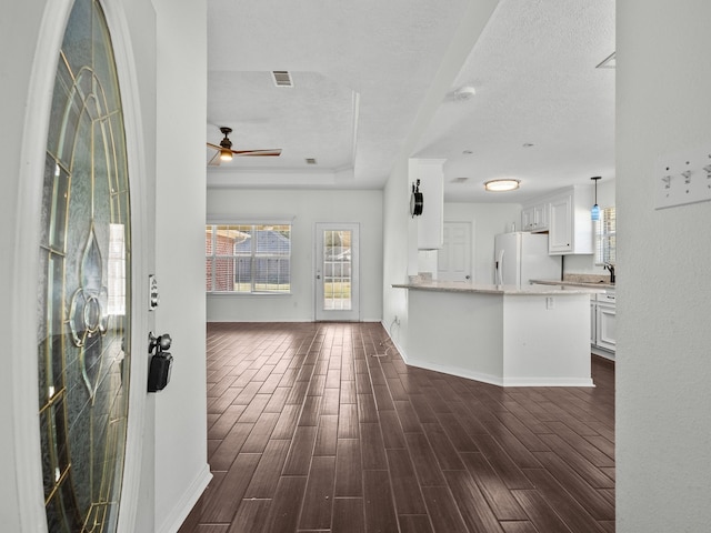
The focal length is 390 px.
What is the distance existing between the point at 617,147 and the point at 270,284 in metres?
6.84

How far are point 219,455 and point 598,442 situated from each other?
229cm

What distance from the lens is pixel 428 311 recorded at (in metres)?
4.18

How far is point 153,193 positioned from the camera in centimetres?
131

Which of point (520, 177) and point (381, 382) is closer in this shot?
point (381, 382)

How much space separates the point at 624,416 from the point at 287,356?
12.8ft

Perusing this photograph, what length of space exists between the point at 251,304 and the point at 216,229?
1607mm

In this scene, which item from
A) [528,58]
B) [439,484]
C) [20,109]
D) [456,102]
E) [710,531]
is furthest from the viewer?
[456,102]

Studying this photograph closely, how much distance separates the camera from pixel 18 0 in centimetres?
65

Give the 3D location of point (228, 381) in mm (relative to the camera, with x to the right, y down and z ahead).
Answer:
(-1196, 1081, 3629)

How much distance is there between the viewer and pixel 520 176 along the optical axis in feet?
17.8

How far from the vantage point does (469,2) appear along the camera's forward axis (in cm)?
218

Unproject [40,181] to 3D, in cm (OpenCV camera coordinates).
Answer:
(-56, -15, 69)

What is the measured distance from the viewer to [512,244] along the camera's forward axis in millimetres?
6992

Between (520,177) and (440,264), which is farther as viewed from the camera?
(440,264)

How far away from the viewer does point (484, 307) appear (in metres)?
3.74

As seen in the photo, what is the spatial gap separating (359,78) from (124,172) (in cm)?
232

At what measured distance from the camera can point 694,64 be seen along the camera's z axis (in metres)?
0.87

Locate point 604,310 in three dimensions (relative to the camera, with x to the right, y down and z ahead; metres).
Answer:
(3.06, 0.54, 4.74)

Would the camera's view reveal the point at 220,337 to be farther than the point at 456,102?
Yes

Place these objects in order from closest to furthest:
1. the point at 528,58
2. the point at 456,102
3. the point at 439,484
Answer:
1. the point at 439,484
2. the point at 528,58
3. the point at 456,102

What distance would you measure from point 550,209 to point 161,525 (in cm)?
684

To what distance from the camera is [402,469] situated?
6.70ft
